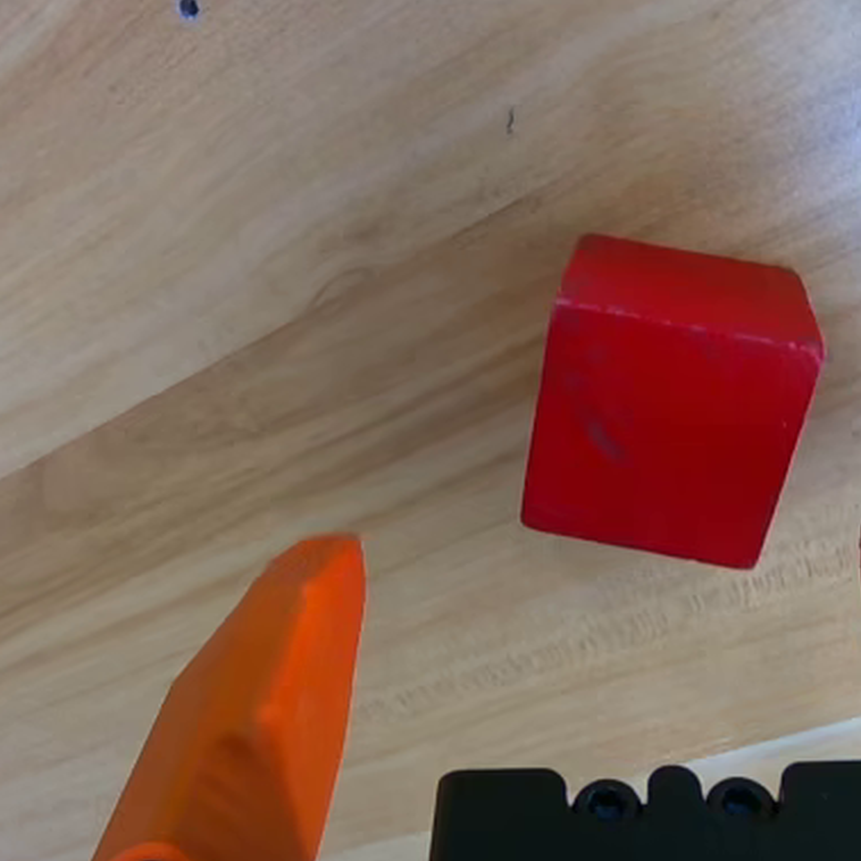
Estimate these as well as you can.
From this photo, how wide is the red cube @ (x=673, y=403)? (Unit: millimetres)
Answer:
Approx. 39 millimetres
What is the depth value of the red cube @ (x=673, y=403)? (Unit: millimetres)
Answer:
Approx. 133 millimetres
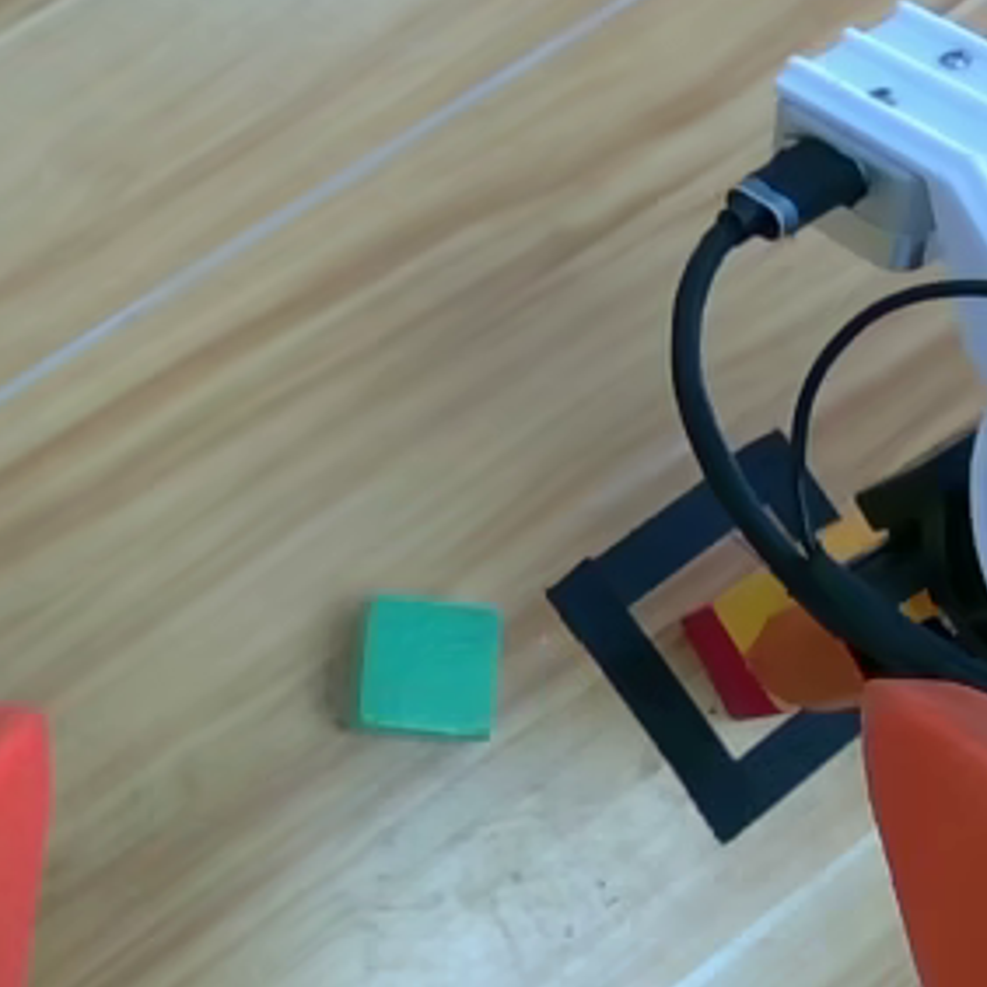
From this photo, how wide is the teal-green cube @ (x=421, y=670)? (Unit: millimetres)
Answer:
Approx. 42 millimetres
What is the depth value of the teal-green cube @ (x=421, y=670)? (Unit: millimetres)
Answer:
Approx. 409 millimetres
